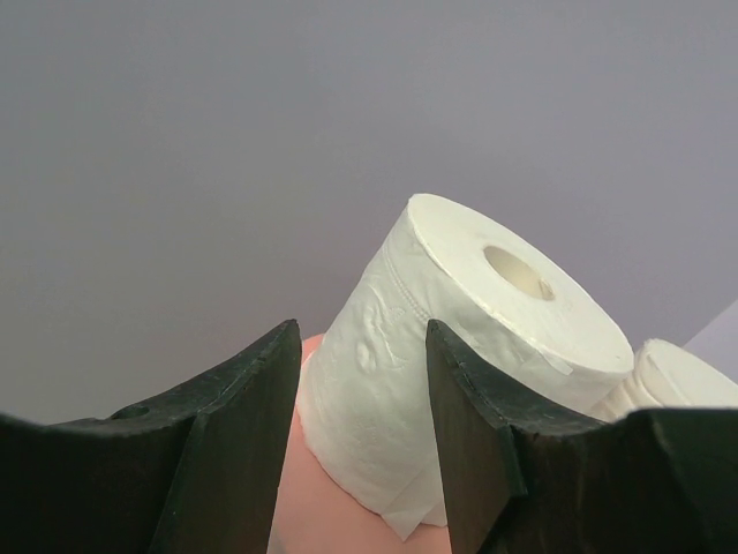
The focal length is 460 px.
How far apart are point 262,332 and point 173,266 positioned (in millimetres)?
82

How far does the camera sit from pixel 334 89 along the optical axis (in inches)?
9.87

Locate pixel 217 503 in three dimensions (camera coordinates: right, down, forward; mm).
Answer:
(-27, 38, 75)

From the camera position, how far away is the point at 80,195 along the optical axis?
24.4cm

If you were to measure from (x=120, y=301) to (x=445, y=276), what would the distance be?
235 millimetres

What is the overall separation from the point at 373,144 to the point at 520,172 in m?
0.108

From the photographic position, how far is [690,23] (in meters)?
0.279

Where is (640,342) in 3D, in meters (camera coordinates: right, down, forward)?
(0.262, 0.068, 0.449)

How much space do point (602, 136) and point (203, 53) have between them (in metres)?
0.257

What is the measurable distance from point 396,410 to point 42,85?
221 millimetres

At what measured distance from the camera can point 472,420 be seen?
7.5cm

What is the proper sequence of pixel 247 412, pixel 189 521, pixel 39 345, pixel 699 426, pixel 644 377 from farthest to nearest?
1. pixel 39 345
2. pixel 644 377
3. pixel 247 412
4. pixel 189 521
5. pixel 699 426

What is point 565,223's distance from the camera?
34.2 cm

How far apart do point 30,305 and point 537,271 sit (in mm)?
290

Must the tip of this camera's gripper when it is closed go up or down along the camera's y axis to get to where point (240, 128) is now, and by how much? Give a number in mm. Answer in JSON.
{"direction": "up", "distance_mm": 98}

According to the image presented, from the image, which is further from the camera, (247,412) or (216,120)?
(216,120)

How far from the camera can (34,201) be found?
0.788ft

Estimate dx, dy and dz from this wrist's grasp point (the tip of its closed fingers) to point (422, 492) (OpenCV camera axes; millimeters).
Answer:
(22, 62, 17)

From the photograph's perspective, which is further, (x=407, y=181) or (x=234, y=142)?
(x=407, y=181)

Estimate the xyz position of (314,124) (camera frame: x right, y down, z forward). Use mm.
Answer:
(-36, -85, 257)

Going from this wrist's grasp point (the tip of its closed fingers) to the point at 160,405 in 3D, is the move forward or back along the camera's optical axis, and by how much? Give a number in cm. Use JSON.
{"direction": "back", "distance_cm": 7.0}

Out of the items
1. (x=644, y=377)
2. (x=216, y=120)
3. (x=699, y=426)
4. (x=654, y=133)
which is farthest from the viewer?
(x=654, y=133)

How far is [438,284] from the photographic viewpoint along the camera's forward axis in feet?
0.460

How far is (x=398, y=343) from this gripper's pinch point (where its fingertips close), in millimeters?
13

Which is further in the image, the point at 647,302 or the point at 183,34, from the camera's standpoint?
the point at 647,302

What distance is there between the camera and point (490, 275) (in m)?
0.159

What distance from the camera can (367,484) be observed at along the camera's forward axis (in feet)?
0.560
